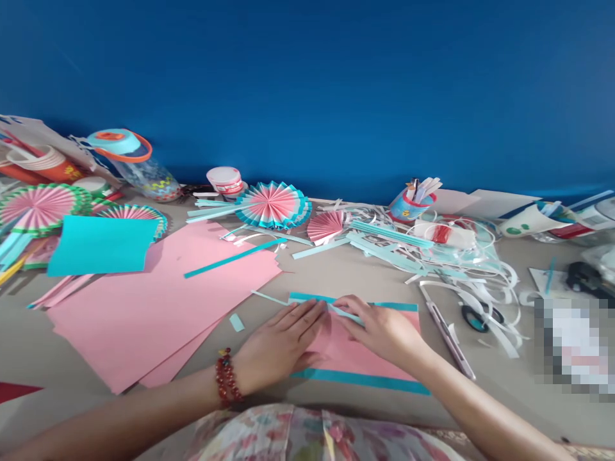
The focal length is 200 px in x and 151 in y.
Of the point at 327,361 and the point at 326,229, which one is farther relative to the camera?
the point at 326,229

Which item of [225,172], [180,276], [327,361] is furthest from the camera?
[225,172]

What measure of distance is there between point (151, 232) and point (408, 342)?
492 millimetres

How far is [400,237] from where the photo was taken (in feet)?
1.400

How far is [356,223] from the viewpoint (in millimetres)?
450

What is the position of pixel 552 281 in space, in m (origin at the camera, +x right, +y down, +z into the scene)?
(0.504, 0.139, 0.429)

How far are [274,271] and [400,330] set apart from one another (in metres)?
0.227

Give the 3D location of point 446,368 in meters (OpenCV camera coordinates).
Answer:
(0.163, 0.216, 0.244)

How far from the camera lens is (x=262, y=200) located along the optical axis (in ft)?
1.342

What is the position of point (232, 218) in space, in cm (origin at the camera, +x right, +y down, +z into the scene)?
(-17.3, -3.6, 45.7)

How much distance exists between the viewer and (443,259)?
423 mm

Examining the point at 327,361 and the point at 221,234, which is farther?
the point at 221,234

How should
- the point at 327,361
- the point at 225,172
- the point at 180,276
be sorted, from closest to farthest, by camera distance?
1. the point at 327,361
2. the point at 180,276
3. the point at 225,172

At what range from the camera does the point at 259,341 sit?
0.286m

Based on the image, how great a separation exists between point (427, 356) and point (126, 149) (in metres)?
0.599

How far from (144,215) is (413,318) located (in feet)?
1.866

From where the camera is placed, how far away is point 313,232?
433 mm

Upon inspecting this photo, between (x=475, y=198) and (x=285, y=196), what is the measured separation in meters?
0.386

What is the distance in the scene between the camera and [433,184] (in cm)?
39.2

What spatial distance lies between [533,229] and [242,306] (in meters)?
0.623

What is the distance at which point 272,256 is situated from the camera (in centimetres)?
40.0

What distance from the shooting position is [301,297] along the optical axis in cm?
36.0
